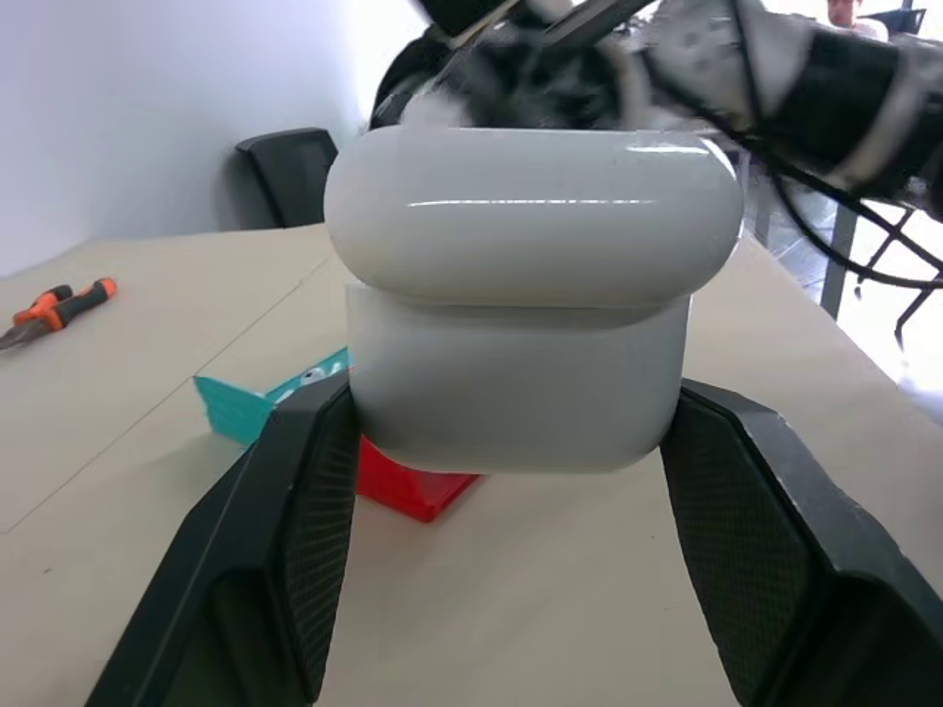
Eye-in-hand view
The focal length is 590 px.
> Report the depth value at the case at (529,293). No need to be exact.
approx. 7 cm
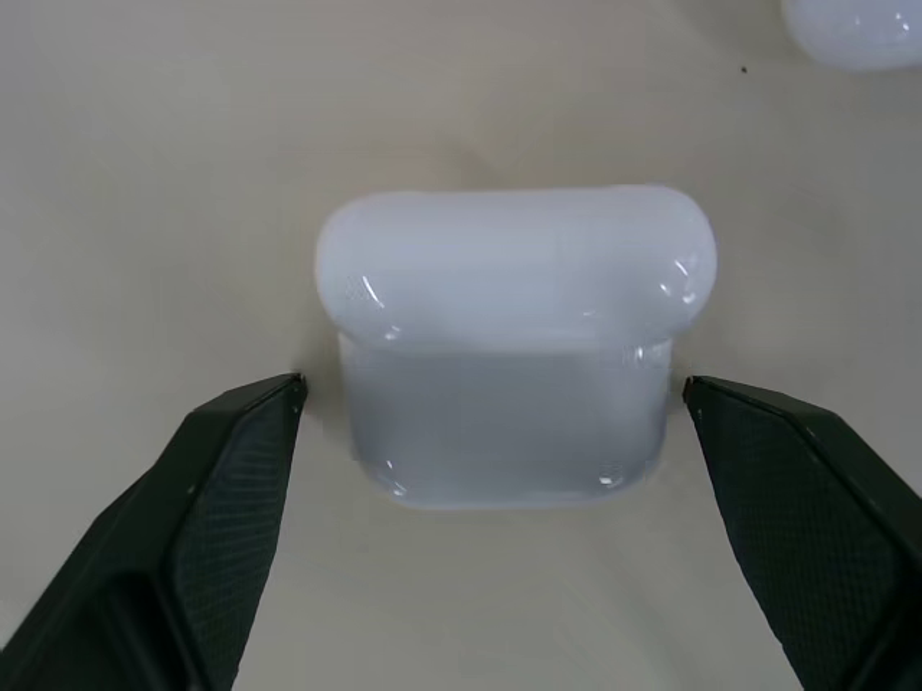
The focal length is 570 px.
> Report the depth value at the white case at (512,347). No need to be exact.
approx. 8 cm
